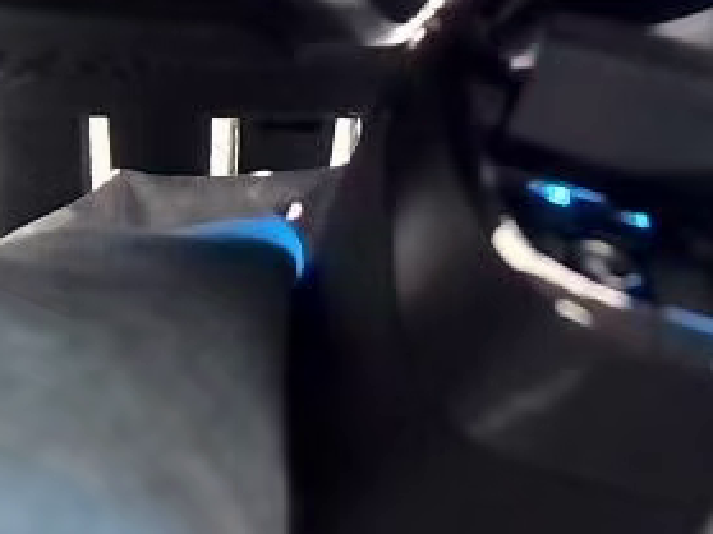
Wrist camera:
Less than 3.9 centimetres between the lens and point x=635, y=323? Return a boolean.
False

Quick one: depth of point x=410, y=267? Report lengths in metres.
Roughly 0.073 metres.

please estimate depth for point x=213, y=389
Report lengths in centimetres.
It's roughly 8.2 centimetres from the lens.

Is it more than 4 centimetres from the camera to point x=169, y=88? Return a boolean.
True

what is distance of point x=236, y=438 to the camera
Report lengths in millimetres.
It's about 81 millimetres away.

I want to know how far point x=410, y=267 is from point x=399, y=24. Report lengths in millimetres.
It's about 23 millimetres.

